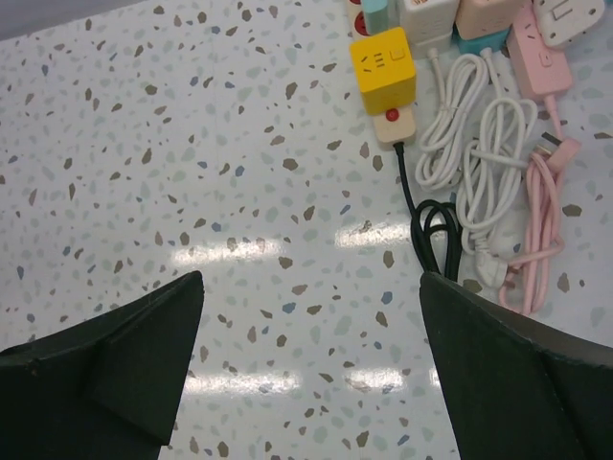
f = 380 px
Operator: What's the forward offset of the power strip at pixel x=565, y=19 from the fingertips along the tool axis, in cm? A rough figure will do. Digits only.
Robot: 34
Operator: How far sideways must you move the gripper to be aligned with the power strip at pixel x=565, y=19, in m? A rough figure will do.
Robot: 0.26 to the right
